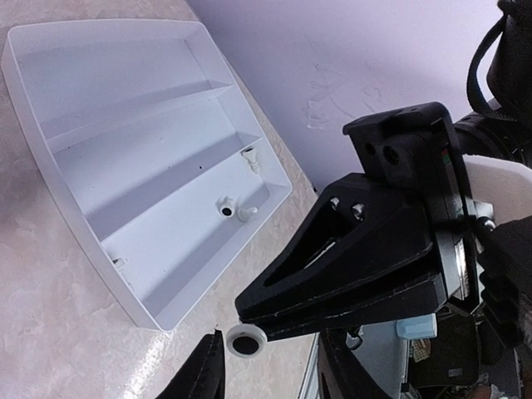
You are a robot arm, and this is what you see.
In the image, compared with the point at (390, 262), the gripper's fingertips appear lower.
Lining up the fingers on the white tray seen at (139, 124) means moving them 126 mm to the left and 38 mm up.
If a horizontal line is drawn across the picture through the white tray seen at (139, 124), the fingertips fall below it.
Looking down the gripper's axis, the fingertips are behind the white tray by 209 mm.
